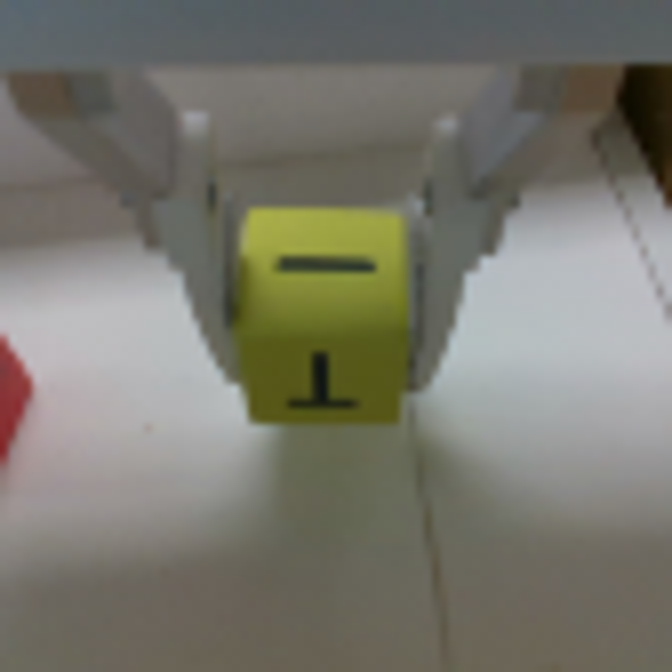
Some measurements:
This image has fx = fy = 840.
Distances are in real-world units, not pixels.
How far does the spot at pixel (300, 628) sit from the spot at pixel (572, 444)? Roughly 7.9 cm.
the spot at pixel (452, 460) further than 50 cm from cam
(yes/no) No.
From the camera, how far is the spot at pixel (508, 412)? Roughly 21.4 cm.
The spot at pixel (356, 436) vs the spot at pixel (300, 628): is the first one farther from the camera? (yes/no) Yes.
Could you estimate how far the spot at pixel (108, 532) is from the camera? Roughly 20.2 cm.
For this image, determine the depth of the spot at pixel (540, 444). Roughly 20.8 cm.
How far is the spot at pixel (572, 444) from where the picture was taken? Roughly 20.7 cm.
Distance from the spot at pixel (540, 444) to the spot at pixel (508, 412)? Roughly 1.2 cm.
